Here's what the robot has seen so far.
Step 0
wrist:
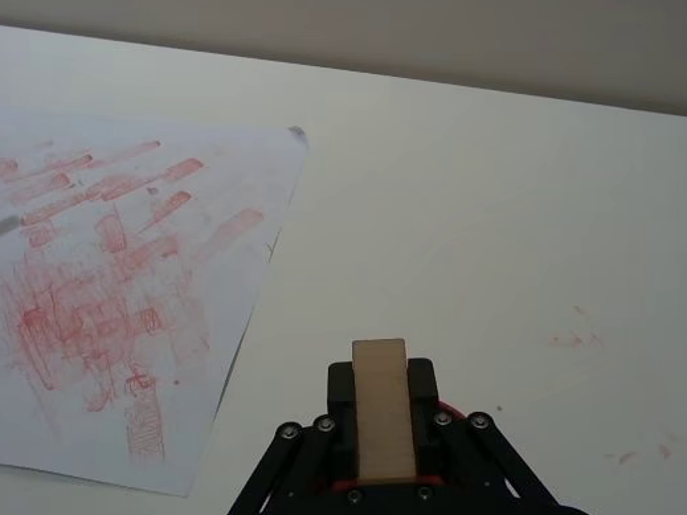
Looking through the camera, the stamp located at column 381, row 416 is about 0.153 meters away.
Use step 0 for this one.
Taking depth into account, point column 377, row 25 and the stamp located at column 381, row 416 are 0.265 meters apart.
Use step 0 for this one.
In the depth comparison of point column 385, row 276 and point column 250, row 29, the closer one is point column 385, row 276.
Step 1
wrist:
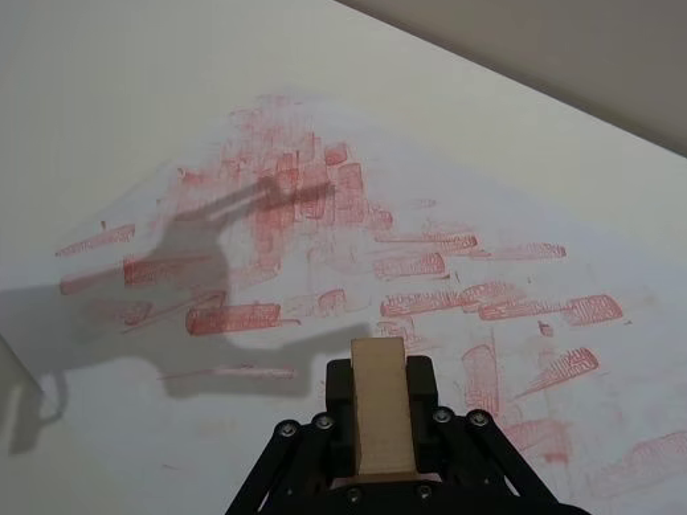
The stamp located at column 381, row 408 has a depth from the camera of 0.154 meters.
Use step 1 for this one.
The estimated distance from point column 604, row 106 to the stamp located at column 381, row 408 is 0.212 meters.
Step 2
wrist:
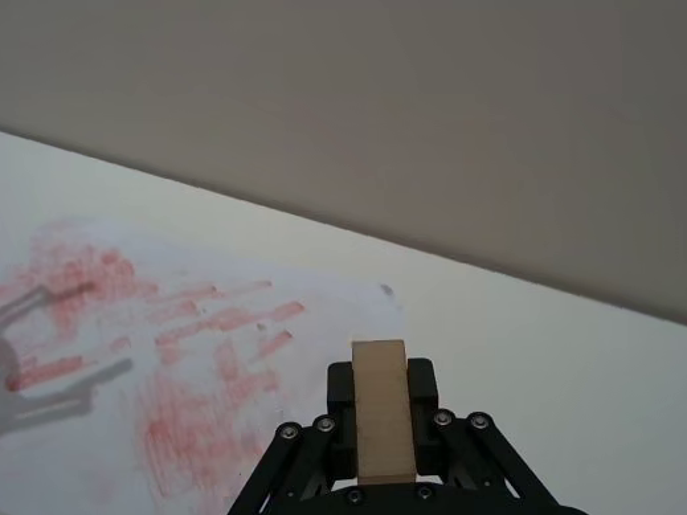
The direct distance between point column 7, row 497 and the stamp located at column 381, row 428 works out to 0.230 meters.
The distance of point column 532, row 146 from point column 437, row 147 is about 0.062 meters.
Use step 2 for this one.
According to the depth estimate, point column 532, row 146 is 0.306 meters from the camera.
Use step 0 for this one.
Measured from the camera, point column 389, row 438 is 0.149 meters away.
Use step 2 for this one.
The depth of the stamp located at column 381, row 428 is 0.151 meters.
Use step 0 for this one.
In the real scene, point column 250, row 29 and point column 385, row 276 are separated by 0.218 meters, point to point.
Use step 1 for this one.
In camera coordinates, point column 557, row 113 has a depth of 0.247 meters.
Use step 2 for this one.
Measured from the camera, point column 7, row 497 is 0.273 meters away.
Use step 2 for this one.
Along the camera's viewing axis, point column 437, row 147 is 0.340 meters out.
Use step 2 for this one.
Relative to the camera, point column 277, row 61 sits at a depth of 0.364 meters.
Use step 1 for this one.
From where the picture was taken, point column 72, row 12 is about 0.441 meters away.
